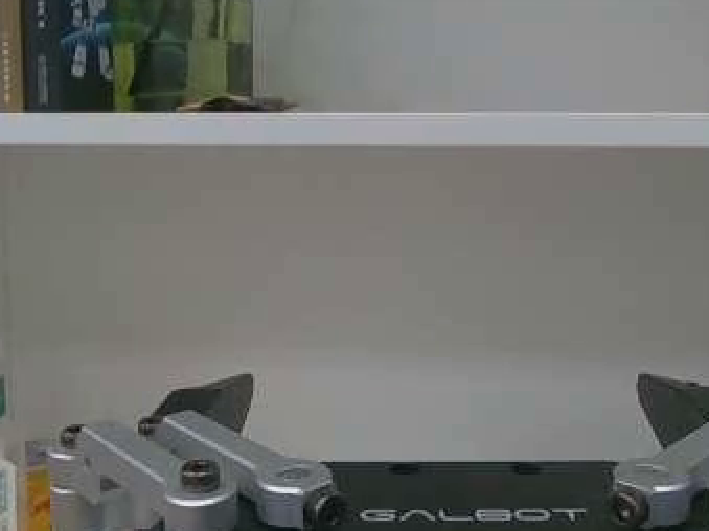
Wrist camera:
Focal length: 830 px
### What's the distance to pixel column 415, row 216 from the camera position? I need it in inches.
Approximately 27.3 inches.

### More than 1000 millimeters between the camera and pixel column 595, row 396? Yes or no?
No.

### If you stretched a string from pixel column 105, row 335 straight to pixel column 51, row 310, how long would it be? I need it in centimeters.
Around 5.5 centimeters.

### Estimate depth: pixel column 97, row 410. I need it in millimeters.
About 766 millimeters.

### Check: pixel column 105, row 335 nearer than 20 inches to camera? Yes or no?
No.

